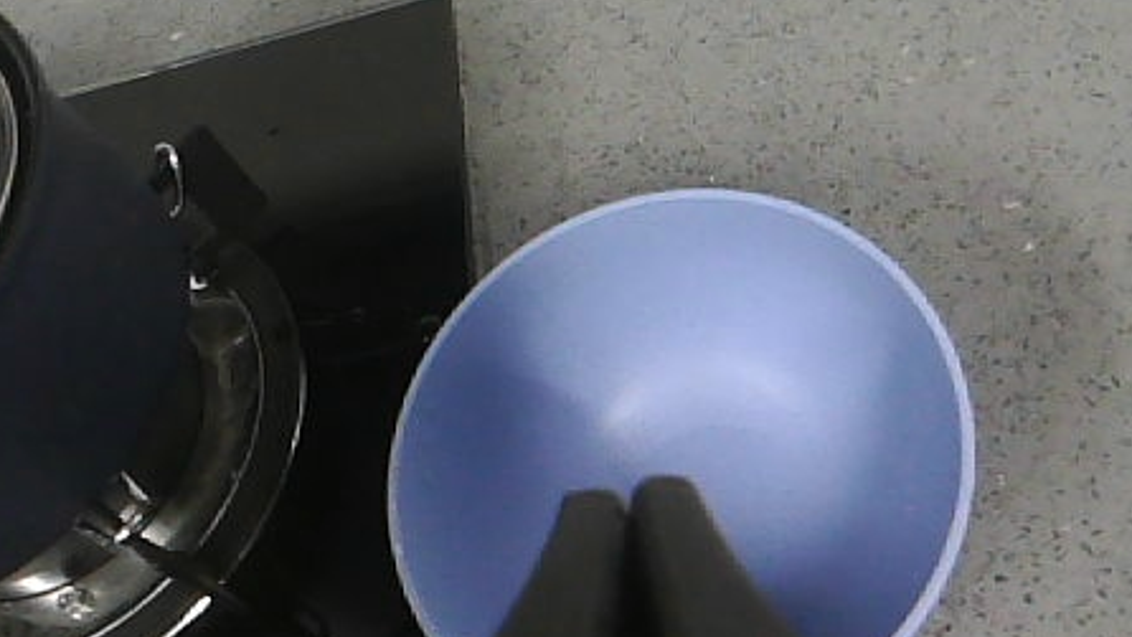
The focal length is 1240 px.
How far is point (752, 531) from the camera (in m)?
0.37
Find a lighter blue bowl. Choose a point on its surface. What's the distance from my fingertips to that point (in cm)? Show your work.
Where the fingertips would meet: pixel (641, 577), depth ~ 11.7 cm
Lighter blue bowl: pixel (722, 341), depth ~ 38.3 cm
Ahead = object depth - fingertip depth = 38.3 - 11.7 = 26.6 cm
Right of the fingertips ~ 2.6 cm
Down from the fingertips ~ 0.0 cm
Total distance = sqrt(ahead**2 + right**2 + down**2) = sqrt(26.6**2 + 2.6**2 + 0.0**2) = 26.7 cm
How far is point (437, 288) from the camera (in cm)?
43.9
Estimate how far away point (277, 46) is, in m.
0.52
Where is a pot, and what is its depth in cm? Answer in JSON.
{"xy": [1, 277], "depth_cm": 29.6}
